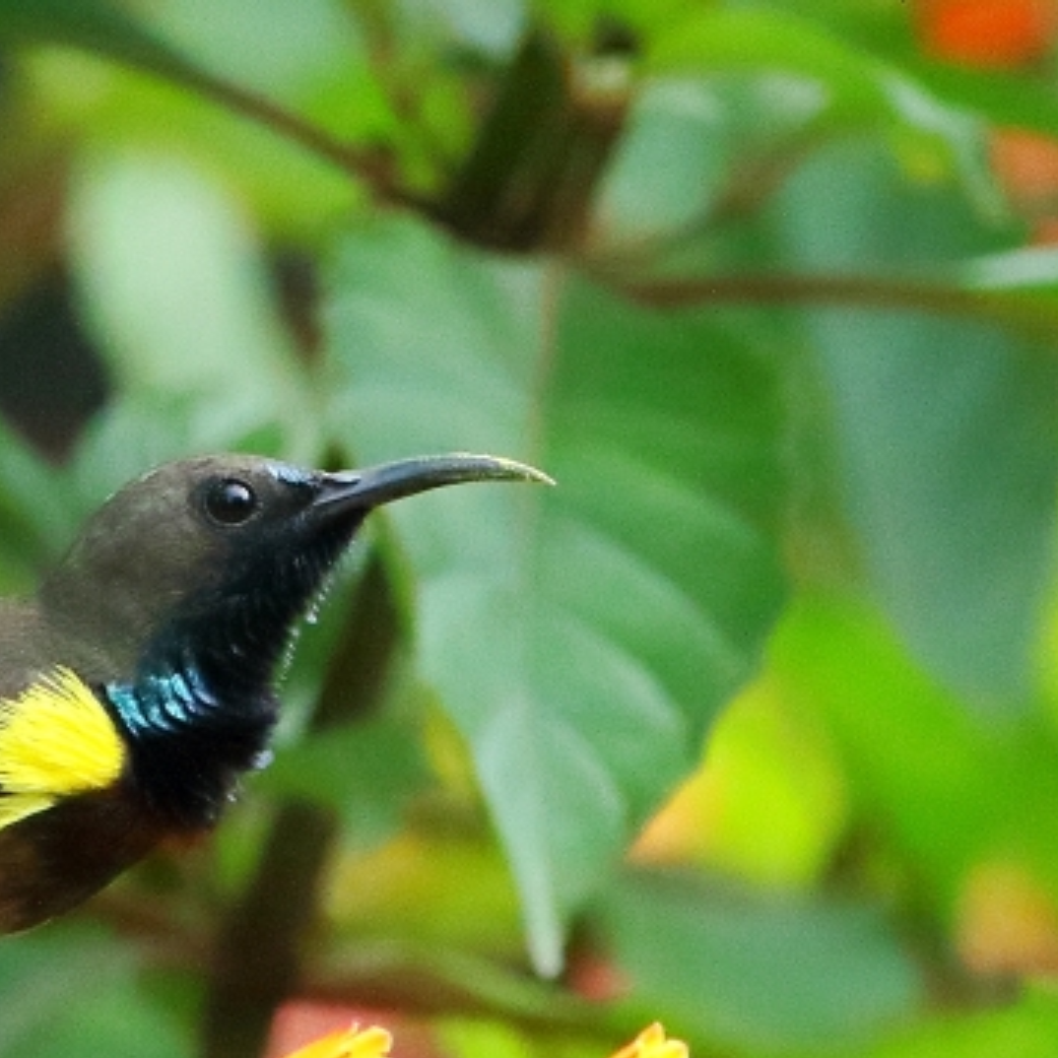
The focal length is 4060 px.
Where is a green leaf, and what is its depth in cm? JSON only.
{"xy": [580, 557], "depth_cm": 37.5}
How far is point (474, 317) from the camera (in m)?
0.392
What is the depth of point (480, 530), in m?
0.369
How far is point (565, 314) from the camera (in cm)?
40.3
